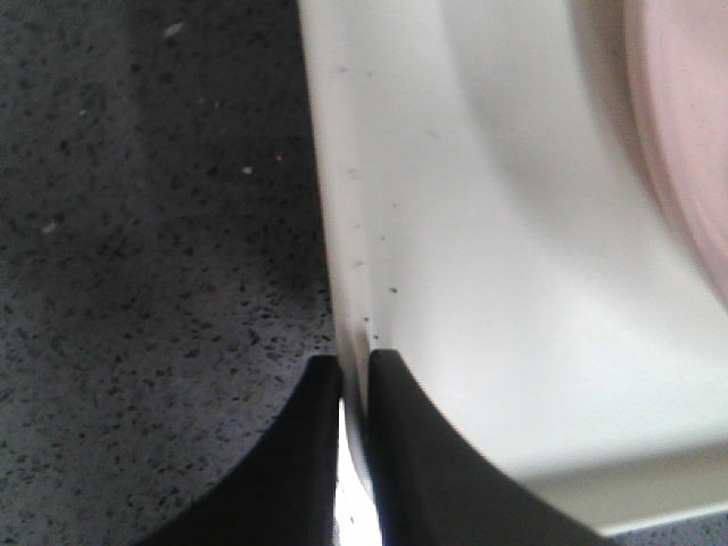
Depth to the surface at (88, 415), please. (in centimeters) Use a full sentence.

The surface at (88, 415) has a depth from the camera of 15.6 cm.

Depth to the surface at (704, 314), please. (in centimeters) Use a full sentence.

The surface at (704, 314) has a depth from the camera of 16.2 cm.

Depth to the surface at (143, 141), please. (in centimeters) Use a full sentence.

The surface at (143, 141) has a depth from the camera of 14.7 cm.

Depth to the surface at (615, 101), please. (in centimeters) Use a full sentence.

The surface at (615, 101) has a depth from the camera of 14.9 cm.

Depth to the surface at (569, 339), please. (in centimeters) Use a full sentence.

The surface at (569, 339) has a depth from the camera of 15.9 cm.

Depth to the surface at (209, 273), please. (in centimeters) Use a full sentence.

The surface at (209, 273) has a depth from the camera of 15.3 cm.

